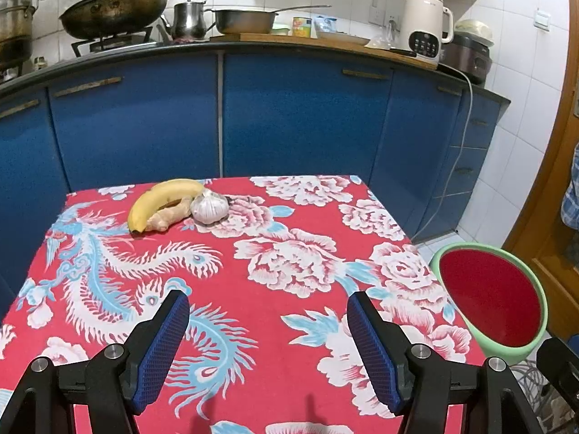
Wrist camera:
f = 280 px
Prompt: Would taping a card over the right half of the image leave the wok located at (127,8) mostly uncovered?
Response: yes

Prompt: Suppose the white electric kettle and the garlic bulb were aligned directly in front of the lens, one behind the other. Which would hide the other, the garlic bulb or the white electric kettle?
Response: the garlic bulb

Prompt: A curtain drawn sideways across the camera's view hides the garlic bulb sooner than the white electric kettle. Was it drawn from the right or left?
Response: left

Prompt: Consider two claims. First: the white electric kettle is farther from the lens than the garlic bulb. Second: the garlic bulb is farther from the lens than the white electric kettle. Which one is wrong, the second claim or the first claim?
Response: the second claim

Prompt: In image coordinates where x increases rightward, what sign, negative or positive, does the horizontal displacement from the garlic bulb to the white electric kettle have?
Response: positive

Prompt: Suppose the lens faces south horizontally: is the wok more to the west or east of the image centre?
Response: east

